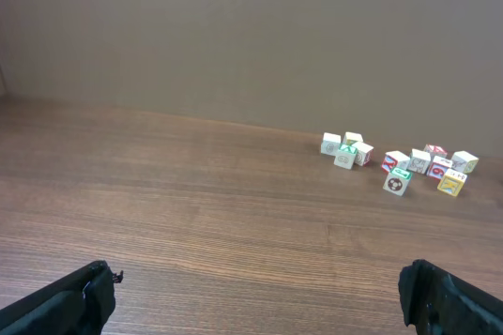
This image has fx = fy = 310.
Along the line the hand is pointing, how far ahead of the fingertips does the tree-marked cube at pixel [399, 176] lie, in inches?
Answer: 13.4 in
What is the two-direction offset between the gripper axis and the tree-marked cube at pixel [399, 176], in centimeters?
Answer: 20.9 cm to the right, 14.1 cm down
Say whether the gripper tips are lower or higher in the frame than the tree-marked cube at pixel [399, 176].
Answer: lower
